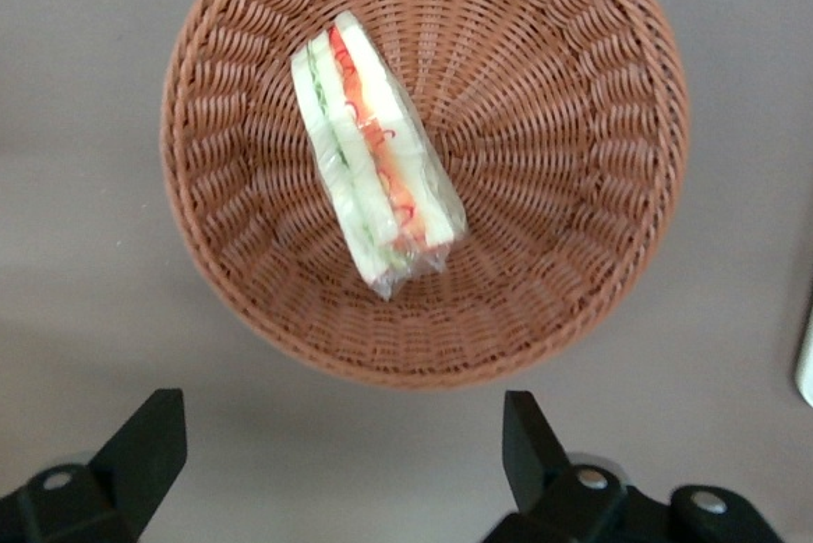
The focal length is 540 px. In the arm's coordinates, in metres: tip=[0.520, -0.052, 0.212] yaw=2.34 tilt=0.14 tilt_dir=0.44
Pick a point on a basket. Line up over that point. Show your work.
Basket: pixel (552, 162)
Where the gripper would land: (369, 284)
Offset right in the image ≈ 0.108 m
Offset up in the image ≈ 0.035 m
Image right, in the arm's axes = (cos(yaw), sin(yaw)) = (cos(2.34), sin(2.34)) = (-0.696, 0.718)
Image up, in the arm's axes = (-sin(yaw), cos(yaw)) = (-0.718, -0.696)
Move = offset right × image right + offset up × image up = 0.108 × (-0.696, 0.718) + 0.035 × (-0.718, -0.696) = (-0.100, 0.053) m
New position = tip + move = (0.520, -0.052) + (-0.100, 0.053) = (0.420, 0.001) m
Distance to move = √((-0.100)² + 0.053²) = 0.113 m
Lined up to begin with (within 0.02 m)? 0.113 ≥ 0.02, so no
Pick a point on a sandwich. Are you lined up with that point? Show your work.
Sandwich: pixel (374, 162)
Where the gripper would land: (369, 284)
Offset right in the image ≈ 0.001 m
Offset up in the image ≈ 0.051 m
Image right, in the arm's axes = (cos(yaw), sin(yaw)) = (cos(2.34), sin(2.34)) = (-0.696, 0.718)
Image up, in the arm's axes = (-sin(yaw), cos(yaw)) = (-0.718, -0.696)
Move = offset right × image right + offset up × image up = 0.001 × (-0.696, 0.718) + 0.051 × (-0.718, -0.696) = (-0.037, -0.035) m
New position = tip + move = (0.520, -0.052) + (-0.037, -0.035) = (0.483, -0.087) m
Distance to move = √((-0.037)² + (-0.035)²) = 0.051 m
Lined up (within 0.02 m)? 0.051 ≥ 0.02, so no
